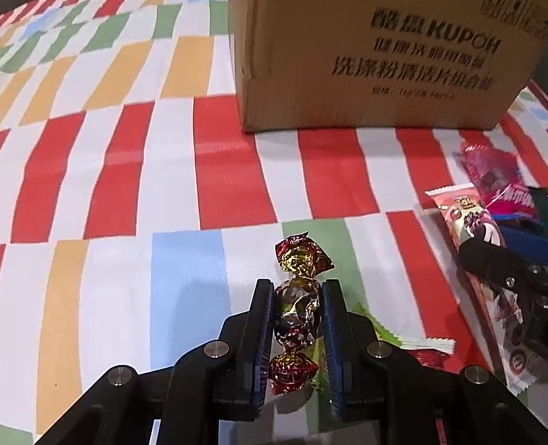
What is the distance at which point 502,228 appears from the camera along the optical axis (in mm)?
152

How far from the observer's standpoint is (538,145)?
9.63 inches

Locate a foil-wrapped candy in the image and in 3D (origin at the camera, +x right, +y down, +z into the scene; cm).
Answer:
[297,312], at (0.8, 3.3, 11.2)

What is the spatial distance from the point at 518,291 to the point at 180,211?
0.173 metres

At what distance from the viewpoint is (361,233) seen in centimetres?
17.6

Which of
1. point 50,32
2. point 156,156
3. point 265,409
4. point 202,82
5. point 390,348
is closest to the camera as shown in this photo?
point 390,348

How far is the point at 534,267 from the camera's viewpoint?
0.337ft

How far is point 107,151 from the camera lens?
0.195 metres

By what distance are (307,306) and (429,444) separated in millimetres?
70

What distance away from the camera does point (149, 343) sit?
0.137m

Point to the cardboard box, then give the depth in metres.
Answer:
[385, 26], 0.145 metres

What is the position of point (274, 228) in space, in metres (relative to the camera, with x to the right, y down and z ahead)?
(0.000, 0.003, 0.174)

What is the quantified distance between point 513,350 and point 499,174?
0.119 metres

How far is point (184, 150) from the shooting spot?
199 millimetres

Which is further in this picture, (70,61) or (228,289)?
(70,61)

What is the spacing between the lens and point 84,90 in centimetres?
23.1

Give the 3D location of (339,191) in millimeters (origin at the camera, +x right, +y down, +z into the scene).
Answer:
(39, -19, 190)

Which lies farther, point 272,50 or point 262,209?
point 262,209

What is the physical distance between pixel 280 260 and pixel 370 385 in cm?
6.9
